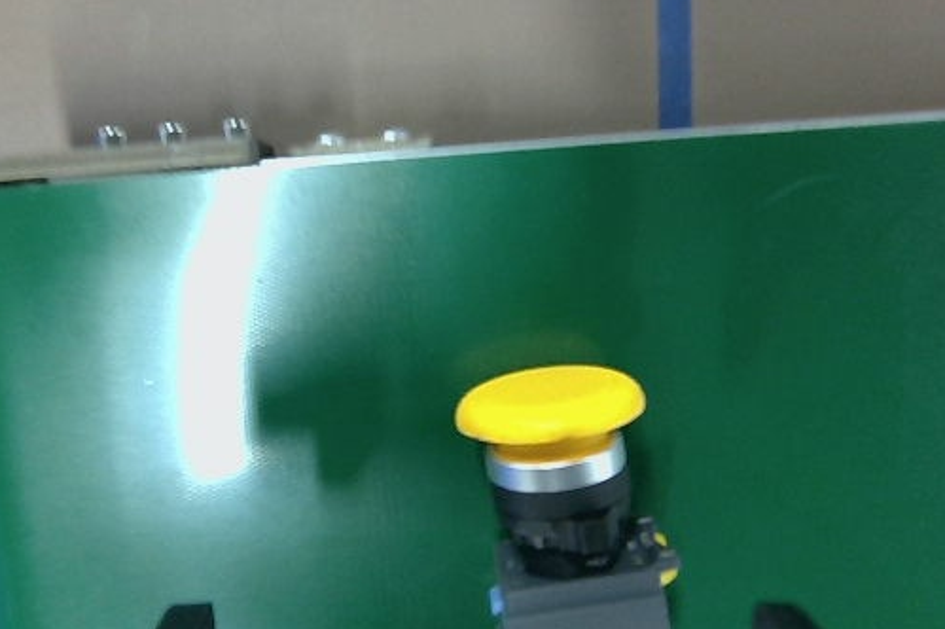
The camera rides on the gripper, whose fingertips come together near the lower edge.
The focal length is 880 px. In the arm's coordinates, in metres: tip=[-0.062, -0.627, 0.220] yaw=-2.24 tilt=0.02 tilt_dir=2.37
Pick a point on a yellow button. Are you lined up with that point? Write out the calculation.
Yellow button: pixel (542, 406)
Spot straight below the gripper: (474, 506)
Offset right in the image ≈ 0.015 m
Offset up in the image ≈ 0.030 m
Image right, in the arm's axes = (cos(yaw), sin(yaw)) = (cos(-2.24), sin(-2.24)) = (-0.620, -0.784)
Image up, in the arm's axes = (-sin(yaw), cos(yaw)) = (0.784, -0.620)
Move = offset right * image right + offset up * image up = 0.015 * (-0.620, -0.784) + 0.030 * (0.784, -0.620) = (0.014, -0.030) m
Goal = tip + move = (-0.062, -0.627) + (0.014, -0.030) = (-0.048, -0.657) m
Distance to move = sqrt(0.014^2 + (-0.030)^2) = 0.033 m
Lined up (within 0.02 m)? 0.033 >= 0.02, so no
